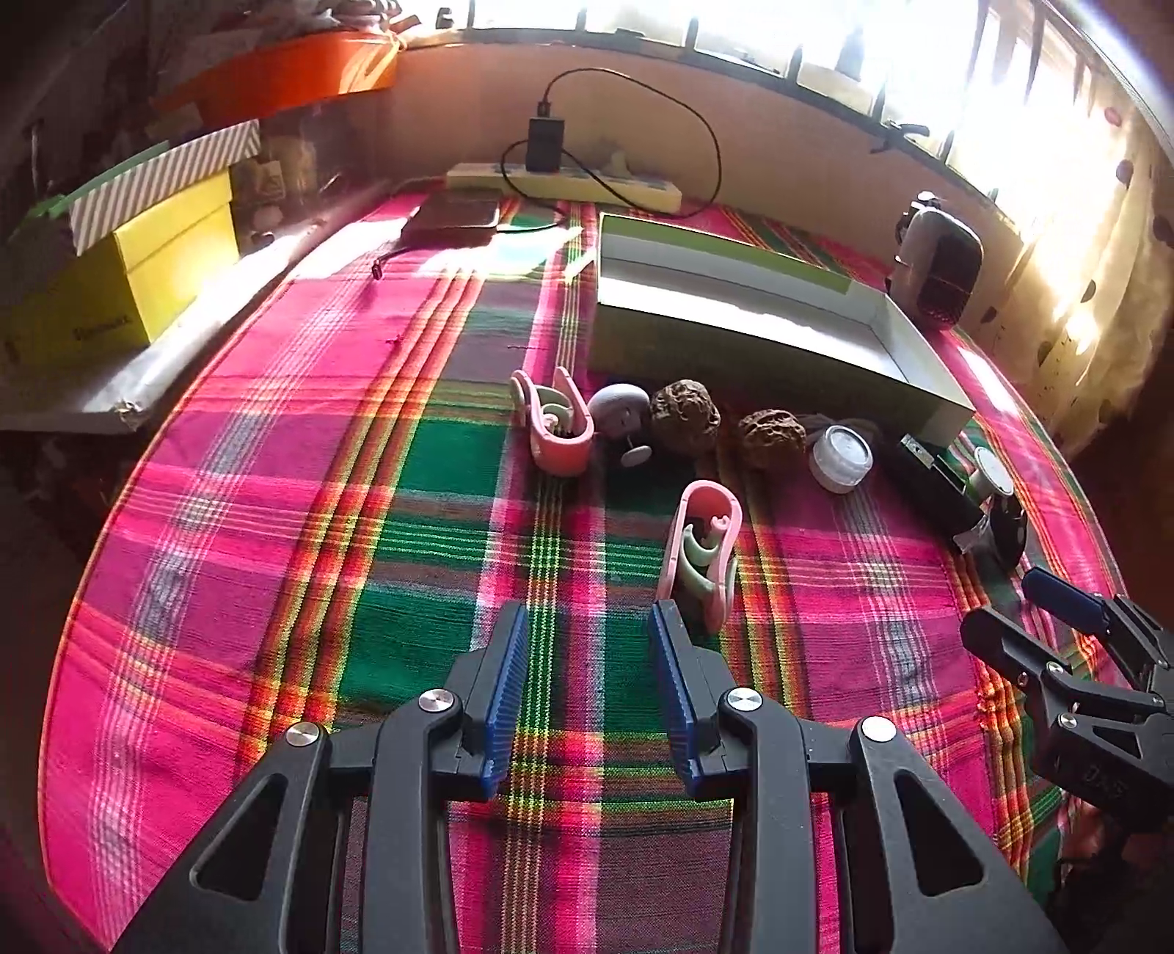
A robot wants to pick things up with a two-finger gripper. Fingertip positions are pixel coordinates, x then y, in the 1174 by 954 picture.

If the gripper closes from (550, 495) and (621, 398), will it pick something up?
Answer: Yes

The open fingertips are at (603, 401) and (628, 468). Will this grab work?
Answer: Yes

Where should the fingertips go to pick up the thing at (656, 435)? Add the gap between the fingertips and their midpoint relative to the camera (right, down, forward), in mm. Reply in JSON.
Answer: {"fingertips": [[547, 368], [717, 475]], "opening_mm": 87, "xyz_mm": [16, -34, 181]}

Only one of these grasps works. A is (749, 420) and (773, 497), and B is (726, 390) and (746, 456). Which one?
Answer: A

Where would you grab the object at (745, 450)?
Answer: [[721, 407], [814, 508]]

